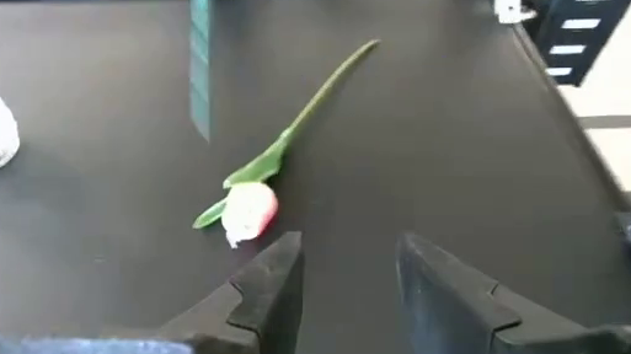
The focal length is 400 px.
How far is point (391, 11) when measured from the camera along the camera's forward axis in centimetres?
48.8

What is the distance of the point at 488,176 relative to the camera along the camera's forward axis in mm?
329

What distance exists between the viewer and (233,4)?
1.671ft

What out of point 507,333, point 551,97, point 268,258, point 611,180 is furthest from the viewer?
point 551,97

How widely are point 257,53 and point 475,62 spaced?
0.774ft

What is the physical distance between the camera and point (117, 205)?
325 mm

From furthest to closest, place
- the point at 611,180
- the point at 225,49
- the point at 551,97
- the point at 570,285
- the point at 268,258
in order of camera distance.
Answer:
the point at 225,49 > the point at 551,97 > the point at 611,180 > the point at 570,285 > the point at 268,258

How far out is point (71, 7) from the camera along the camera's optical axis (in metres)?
0.519

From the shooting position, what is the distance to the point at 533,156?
0.341 metres

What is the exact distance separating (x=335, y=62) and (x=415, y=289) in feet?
1.219

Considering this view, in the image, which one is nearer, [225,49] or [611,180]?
[611,180]

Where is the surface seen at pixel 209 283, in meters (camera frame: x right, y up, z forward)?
(-0.075, -0.075, 0.280)

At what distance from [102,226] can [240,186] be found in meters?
0.119

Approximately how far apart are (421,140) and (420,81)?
0.083 meters

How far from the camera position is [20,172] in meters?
0.350

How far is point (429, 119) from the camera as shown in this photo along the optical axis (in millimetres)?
372

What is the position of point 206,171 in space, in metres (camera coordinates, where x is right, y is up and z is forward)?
(-0.094, 0.005, 0.343)

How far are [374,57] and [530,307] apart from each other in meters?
0.399

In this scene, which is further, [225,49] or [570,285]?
[225,49]

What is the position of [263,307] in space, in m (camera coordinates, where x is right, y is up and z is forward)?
(-0.008, -0.021, 0.064)

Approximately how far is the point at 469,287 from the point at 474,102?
1.145ft

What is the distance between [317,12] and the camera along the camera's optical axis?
1.611ft
